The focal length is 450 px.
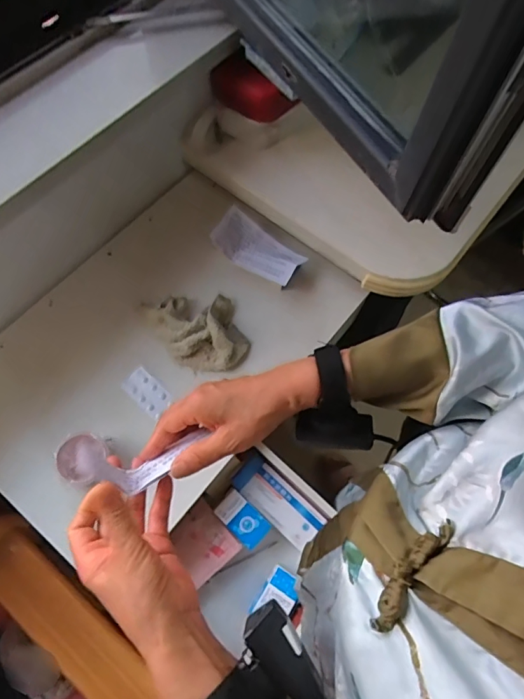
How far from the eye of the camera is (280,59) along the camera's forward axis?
22.32 inches

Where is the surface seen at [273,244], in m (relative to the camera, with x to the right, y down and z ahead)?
(0.018, -0.174, 0.750)

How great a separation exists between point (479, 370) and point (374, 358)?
0.080 metres

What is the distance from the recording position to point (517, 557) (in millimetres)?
253

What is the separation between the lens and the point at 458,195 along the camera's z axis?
488mm

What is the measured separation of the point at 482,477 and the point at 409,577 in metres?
0.081

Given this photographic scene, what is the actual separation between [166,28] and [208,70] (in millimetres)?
91

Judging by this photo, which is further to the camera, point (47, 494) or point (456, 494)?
point (47, 494)

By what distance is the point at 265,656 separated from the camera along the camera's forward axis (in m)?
0.320

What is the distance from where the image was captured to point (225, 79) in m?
0.687

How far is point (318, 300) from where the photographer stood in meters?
0.727

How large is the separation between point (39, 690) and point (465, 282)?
1638mm

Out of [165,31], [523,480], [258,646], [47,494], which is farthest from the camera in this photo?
[165,31]

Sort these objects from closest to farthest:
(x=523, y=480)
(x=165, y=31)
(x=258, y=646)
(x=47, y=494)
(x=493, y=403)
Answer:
(x=523, y=480)
(x=258, y=646)
(x=493, y=403)
(x=47, y=494)
(x=165, y=31)

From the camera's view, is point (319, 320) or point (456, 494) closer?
point (456, 494)

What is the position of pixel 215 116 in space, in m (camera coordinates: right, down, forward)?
(-0.074, -0.374, 0.730)

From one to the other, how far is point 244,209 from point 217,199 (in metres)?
0.082

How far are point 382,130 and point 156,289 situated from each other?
1.357ft

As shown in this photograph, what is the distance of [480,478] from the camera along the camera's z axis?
11.91 inches

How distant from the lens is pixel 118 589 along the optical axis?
328 mm

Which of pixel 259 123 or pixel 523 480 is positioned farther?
pixel 259 123

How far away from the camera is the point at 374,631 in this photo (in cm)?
26.4

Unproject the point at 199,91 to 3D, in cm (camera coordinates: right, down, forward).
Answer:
(-9.9, -40.9, 72.3)
